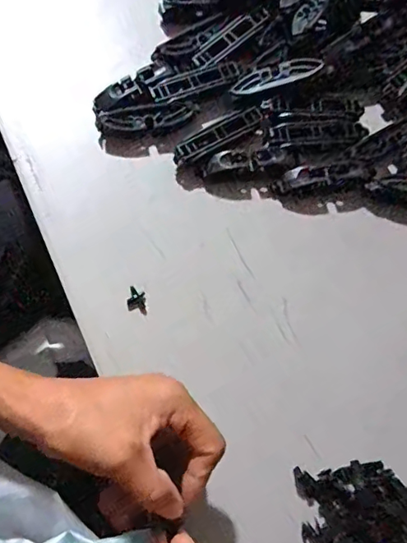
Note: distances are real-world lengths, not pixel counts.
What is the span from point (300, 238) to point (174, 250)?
0.100 metres

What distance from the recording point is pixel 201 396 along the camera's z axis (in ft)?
1.238

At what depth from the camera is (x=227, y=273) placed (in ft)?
1.336

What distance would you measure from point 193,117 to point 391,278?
0.658 ft

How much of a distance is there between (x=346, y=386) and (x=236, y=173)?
0.183 metres

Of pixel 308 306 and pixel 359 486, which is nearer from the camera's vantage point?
pixel 359 486

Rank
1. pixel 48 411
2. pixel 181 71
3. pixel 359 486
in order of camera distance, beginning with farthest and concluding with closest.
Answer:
pixel 181 71 > pixel 359 486 > pixel 48 411

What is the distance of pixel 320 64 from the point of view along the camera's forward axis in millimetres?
441

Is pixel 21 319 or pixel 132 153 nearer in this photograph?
pixel 132 153

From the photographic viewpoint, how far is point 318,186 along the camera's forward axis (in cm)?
42.6

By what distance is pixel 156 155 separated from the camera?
1.384 ft

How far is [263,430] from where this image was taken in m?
0.365

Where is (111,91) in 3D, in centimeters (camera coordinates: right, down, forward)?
(-7.5, -14.0, 41.7)

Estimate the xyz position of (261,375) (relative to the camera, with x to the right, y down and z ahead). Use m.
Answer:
(0.042, 0.079, 0.384)

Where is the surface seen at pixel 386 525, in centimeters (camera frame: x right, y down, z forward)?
(12.1, 17.1, 34.3)

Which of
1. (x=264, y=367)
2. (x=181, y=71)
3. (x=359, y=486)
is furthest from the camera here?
(x=181, y=71)

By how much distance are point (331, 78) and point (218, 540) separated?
36.4 centimetres

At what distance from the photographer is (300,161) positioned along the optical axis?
0.425m

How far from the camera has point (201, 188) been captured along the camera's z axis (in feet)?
1.374

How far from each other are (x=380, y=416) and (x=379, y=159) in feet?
0.658

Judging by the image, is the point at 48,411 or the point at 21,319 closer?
the point at 48,411

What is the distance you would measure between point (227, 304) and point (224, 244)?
48mm

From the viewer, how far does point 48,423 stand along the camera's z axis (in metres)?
0.262
